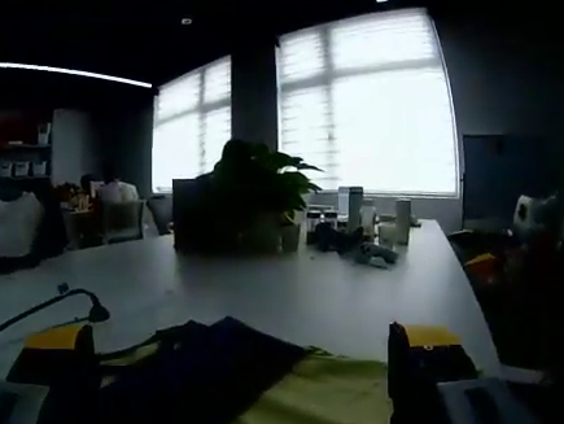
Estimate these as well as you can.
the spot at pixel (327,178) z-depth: 259 centimeters.
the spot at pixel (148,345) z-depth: 31 centimeters.
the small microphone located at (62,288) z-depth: 31 centimeters.
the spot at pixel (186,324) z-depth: 38 centimeters.
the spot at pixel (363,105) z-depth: 232 centimeters.
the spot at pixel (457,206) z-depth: 200 centimeters.
